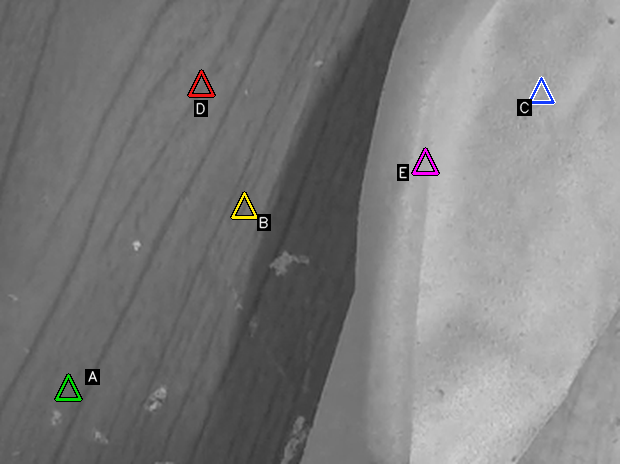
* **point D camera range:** 146 millimeters
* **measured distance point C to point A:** 111 millimeters
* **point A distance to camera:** 133 millimeters
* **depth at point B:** 141 millimeters
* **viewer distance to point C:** 142 millimeters
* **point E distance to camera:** 136 millimeters
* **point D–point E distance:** 48 millimeters
